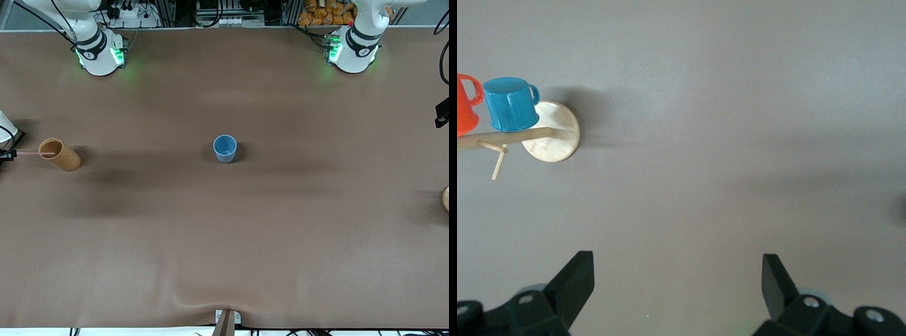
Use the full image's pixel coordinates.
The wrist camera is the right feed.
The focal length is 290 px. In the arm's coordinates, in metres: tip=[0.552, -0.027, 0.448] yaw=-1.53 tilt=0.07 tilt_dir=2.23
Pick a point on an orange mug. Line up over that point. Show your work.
Orange mug: pixel (465, 102)
Spot straight below the gripper: (703, 163)
Gap right in the image ≈ -0.288 m
Gap up in the image ≈ 0.117 m
Image right, in the arm's axes = (cos(yaw), sin(yaw)) = (cos(-1.53), sin(-1.53)) = (0.041, -0.999)
Image up, in the arm's axes = (-sin(yaw), cos(yaw)) = (0.999, 0.041)
Move = gap right * image right + gap up * image up = -0.288 * (0.041, -0.999) + 0.117 * (0.999, 0.041) = (0.105, 0.293) m
New position = tip + move = (0.552, -0.027) + (0.105, 0.293) = (0.657, 0.266) m
Distance to move = sqrt(0.105^2 + 0.293^2) = 0.311 m
Lined up to begin with (within 0.02 m)? 0.311 >= 0.02, so no
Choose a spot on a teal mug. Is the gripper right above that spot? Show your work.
Teal mug: pixel (512, 103)
Spot straight below the gripper: (703, 163)
Gap right in the image ≈ -0.299 m
Gap up in the image ≈ 0.123 m
Image right, in the arm's axes = (cos(yaw), sin(yaw)) = (cos(-1.53), sin(-1.53)) = (0.041, -0.999)
Image up, in the arm's axes = (-sin(yaw), cos(yaw)) = (0.999, 0.041)
Move = gap right * image right + gap up * image up = -0.299 * (0.041, -0.999) + 0.123 * (0.999, 0.041) = (0.111, 0.304) m
New position = tip + move = (0.552, -0.027) + (0.111, 0.304) = (0.663, 0.277) m
Distance to move = sqrt(0.111^2 + 0.304^2) = 0.324 m
Lined up (within 0.02 m)? 0.324 >= 0.02, so no
